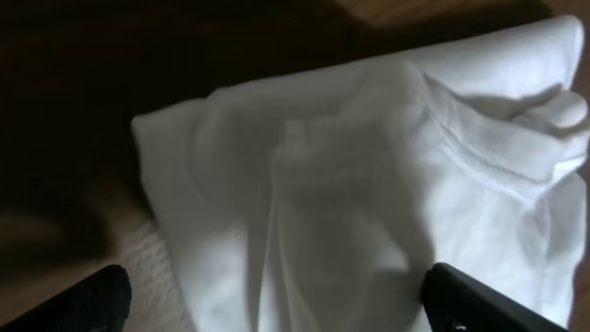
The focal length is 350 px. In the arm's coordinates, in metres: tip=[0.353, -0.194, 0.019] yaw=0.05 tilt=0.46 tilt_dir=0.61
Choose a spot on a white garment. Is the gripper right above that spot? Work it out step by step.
White garment: pixel (338, 176)
Going straight down, the gripper lands at: (271, 278)
Offset right in the picture: about 0.019 m
Offset up in the picture: about 0.029 m
Picture right, in the arm's axes = (cos(yaw), sin(yaw)) = (cos(0.05), sin(0.05)) = (0.999, 0.050)
Picture up, in the arm's axes = (-sin(yaw), cos(yaw)) = (-0.050, 0.999)
Move = offset right * picture right + offset up * picture up = 0.019 * (0.999, 0.050) + 0.029 * (-0.050, 0.999) = (0.018, 0.030) m
New position = tip + move = (0.353, -0.194) + (0.018, 0.030) = (0.371, -0.164) m
Length of the move = sqrt(0.018^2 + 0.030^2) = 0.035 m
Lined up (within 0.02 m)? 0.035 >= 0.02, so no
